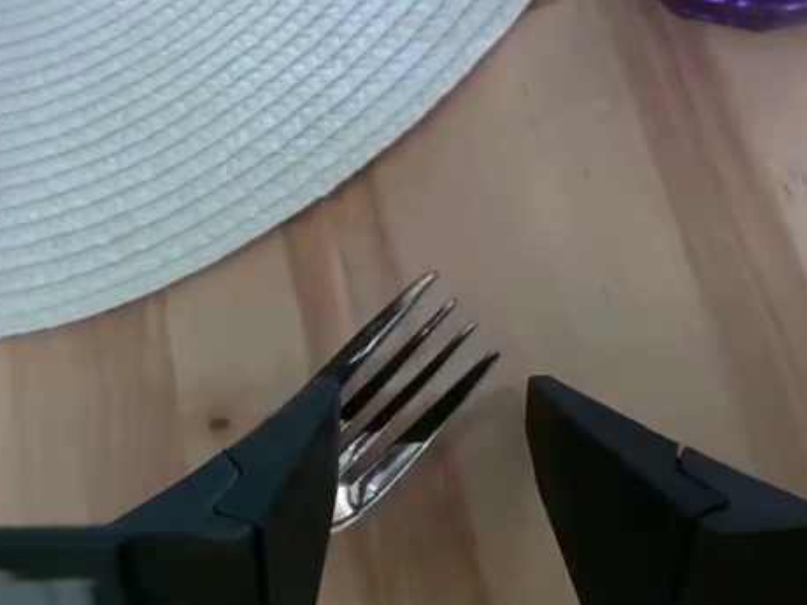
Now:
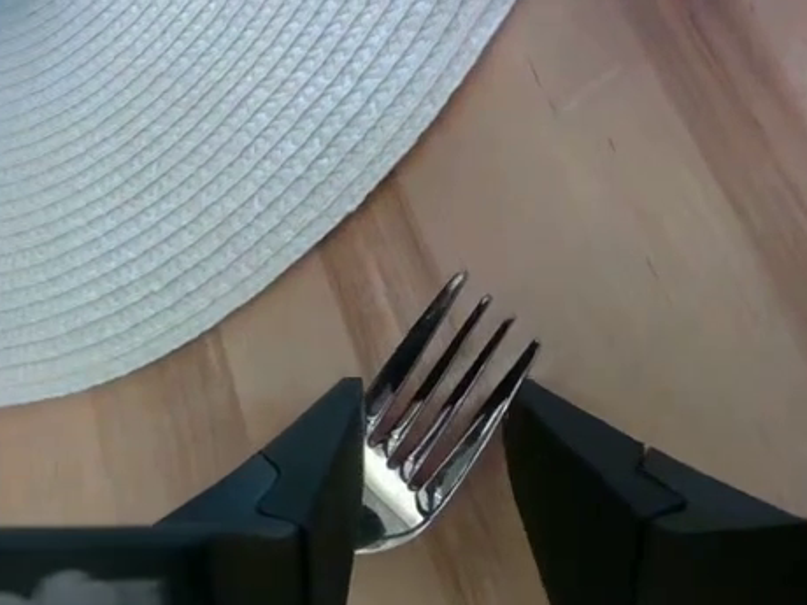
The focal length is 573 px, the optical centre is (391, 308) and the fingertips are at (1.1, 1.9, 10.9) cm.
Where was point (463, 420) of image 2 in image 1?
[406, 419]
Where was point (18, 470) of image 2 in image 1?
out of view
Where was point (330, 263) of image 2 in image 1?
[292, 244]
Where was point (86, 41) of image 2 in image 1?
out of view
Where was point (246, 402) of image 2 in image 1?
[182, 374]
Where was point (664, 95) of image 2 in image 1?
[641, 136]
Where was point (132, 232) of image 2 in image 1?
[86, 178]
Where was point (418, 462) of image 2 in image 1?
[353, 457]
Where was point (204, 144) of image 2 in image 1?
[179, 101]
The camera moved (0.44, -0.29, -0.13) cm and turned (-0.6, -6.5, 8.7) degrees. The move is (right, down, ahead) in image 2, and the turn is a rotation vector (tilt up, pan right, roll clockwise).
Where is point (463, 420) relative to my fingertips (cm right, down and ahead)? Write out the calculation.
Match in image 1: (406, 419)
Lens distortion: small
With the camera's turn undone = (406, 419) rotated by (0.6, 6.5, -8.7) degrees = (488, 405)
Disparity in x = 488 − 463 = 25 px
Pixels from centre = 488 − 391 = 97 px
Depth = (focal length × move right − pixels from centre × move ahead) ÷ disparity = (573 × 0.44 − 97 × (-0.13)) ÷ 25 = (252.12 − (-12.61)) ÷ 25 = 264.73 ÷ 25 = 10.6 cm
Right of the camera = (x − centre x) × depth ÷ focal length = (463 − 391) × 10.6 ÷ 573 = 1.3 cm
Down from the camera = (y − centre y) × depth ÷ focal length = (420 − 308) × 10.6 ÷ 573 = 2.1 cm
From the fingertips = (right, down, depth) − fingertips = (1.3, 2.1, 10.6) − (1.1, 1.9, 10.9) = (0.2, 0.2, -0.3) cm
Would closing now pinch that exact spot? yes
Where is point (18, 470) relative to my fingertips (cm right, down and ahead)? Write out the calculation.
Match in image 1: out of view, so can't triangulate
Depth ≈ 15.7 cm
Right of the camera ≈ -10.4 cm
Down from the camera ≈ 4.5 cm
From the fingertips = (right, down, depth) − fingertips = (-10.4, 4.5, 15.7) − (1.1, 1.9, 10.9) = (-11.5, 2.6, 4.8) cm
Would closing now pinch that exact spot? no
